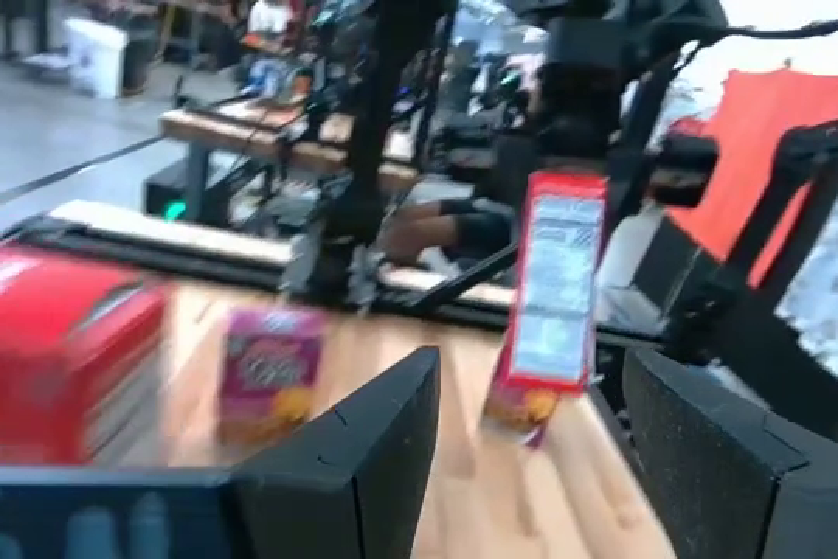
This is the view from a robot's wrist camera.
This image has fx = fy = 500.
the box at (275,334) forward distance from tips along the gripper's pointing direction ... 25.8 centimeters
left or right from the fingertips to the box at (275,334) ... left
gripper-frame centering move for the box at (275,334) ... left 18.2 centimeters / down 11.6 centimeters
